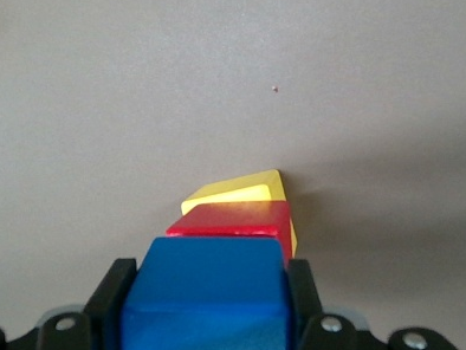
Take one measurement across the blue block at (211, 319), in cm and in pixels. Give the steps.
True span: about 4.7 cm
Opposite edges: (122, 319), (289, 319)
Span in the image = 289 - 122 = 167 px
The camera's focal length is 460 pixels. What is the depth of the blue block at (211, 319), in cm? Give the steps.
Depth = focal length * true span / span in the image = 460 * 4.7 / 167 = 12.9 cm
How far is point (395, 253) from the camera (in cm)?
27.2
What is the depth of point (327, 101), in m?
0.273
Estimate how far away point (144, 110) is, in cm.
29.5
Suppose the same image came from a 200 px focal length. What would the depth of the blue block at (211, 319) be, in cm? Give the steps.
Depth = focal length * true span / span in the image = 200 * 4.7 / 167 = 5.6 cm
